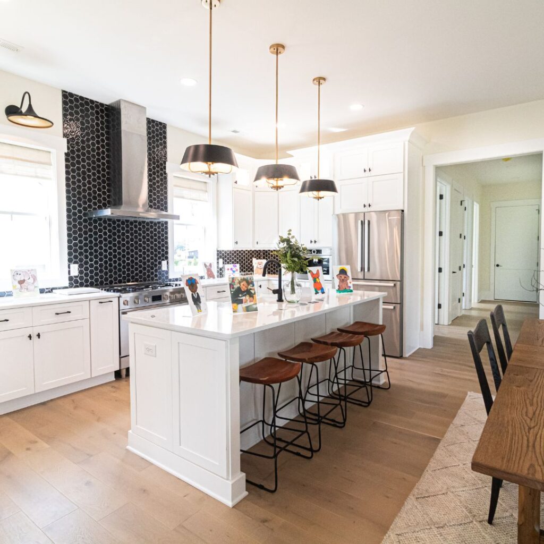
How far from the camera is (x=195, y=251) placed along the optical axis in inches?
217

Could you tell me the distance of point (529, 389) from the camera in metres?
1.48

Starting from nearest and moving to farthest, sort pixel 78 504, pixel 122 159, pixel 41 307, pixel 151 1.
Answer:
pixel 78 504 < pixel 151 1 < pixel 41 307 < pixel 122 159

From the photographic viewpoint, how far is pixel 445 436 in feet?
8.80

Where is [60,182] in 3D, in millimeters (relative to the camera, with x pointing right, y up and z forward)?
(-2189, 926, 3947)

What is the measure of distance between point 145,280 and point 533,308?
784 cm

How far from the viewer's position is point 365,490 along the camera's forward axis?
2.10 meters

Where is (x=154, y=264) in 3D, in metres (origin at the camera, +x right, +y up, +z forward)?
(-1.50, 0.09, 4.87)

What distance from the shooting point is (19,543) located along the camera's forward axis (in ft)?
5.64

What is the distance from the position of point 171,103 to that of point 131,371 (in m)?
3.11

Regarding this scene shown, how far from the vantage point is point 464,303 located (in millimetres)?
8242

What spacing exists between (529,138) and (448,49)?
74.9 inches

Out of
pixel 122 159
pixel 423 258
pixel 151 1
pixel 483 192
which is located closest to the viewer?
pixel 151 1

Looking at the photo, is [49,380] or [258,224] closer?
[49,380]

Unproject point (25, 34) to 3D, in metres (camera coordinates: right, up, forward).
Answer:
(-1.88, 1.81, 2.91)

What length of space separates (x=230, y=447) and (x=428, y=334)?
12.6 feet

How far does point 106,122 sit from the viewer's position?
434 cm

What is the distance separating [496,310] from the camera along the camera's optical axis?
246 centimetres

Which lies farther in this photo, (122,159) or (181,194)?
(181,194)

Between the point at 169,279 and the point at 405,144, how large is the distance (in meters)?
3.41

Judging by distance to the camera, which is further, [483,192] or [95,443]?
[483,192]

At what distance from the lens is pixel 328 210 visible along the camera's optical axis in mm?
5391

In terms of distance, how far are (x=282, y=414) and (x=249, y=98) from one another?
3260mm
